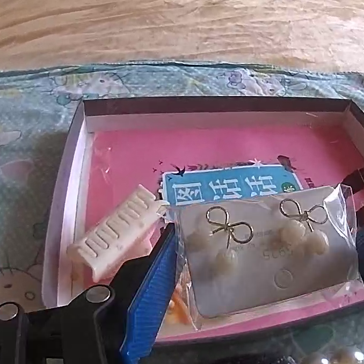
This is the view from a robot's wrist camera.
The spot at pixel <226, 124> is further than the spot at pixel <299, 257> by how much? (Unit: mm) Just the number. Answer: 233
How far is the spot at pixel <155, 38> from me, looking through this camera? (Unit: mm) Just the number. Answer: 500
How far away does the spot at pixel <193, 209> sit from the point where this was shot? (Unit: mm) Just the number. Answer: 115
What is the distance between the spot at pixel <193, 209> and the spot at pixel <269, 268>, measured point to point? (Unit: mm) Just the number. Answer: 33
Which is closer to where the photo was taken from, the spot at pixel <269, 268> or the spot at pixel <34, 260>? Answer: spot at pixel <269, 268>
